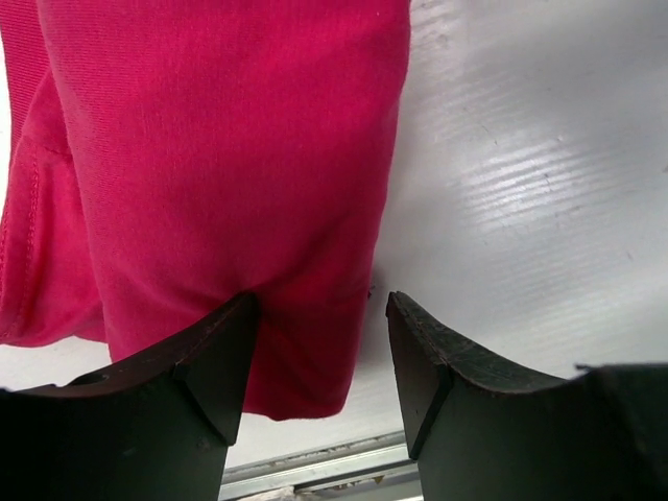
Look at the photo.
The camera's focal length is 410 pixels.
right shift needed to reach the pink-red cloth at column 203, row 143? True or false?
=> false
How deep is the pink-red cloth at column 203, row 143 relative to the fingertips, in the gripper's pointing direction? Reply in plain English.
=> About 0.5 inches along the axis.
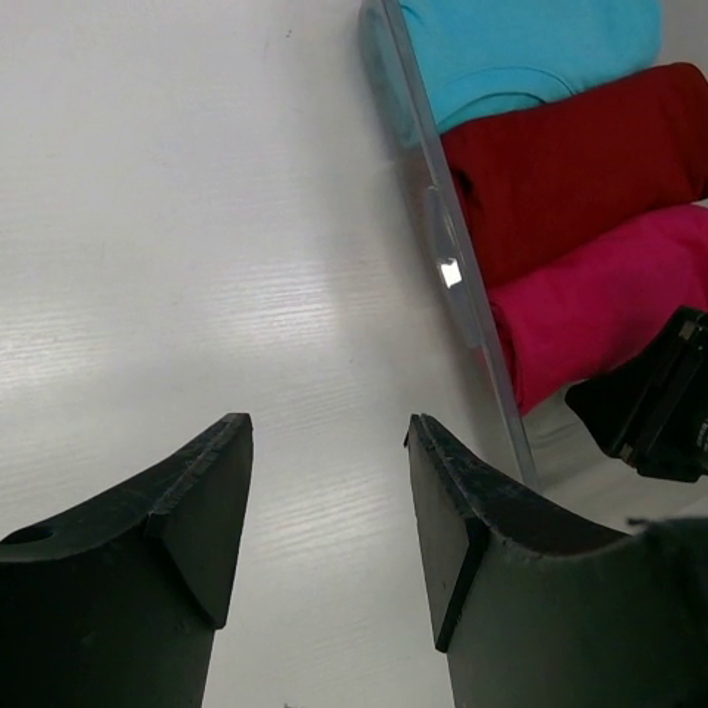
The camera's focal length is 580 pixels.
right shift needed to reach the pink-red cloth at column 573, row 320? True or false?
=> true
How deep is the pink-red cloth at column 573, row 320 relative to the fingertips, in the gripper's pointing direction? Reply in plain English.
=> About 7.0 inches along the axis.
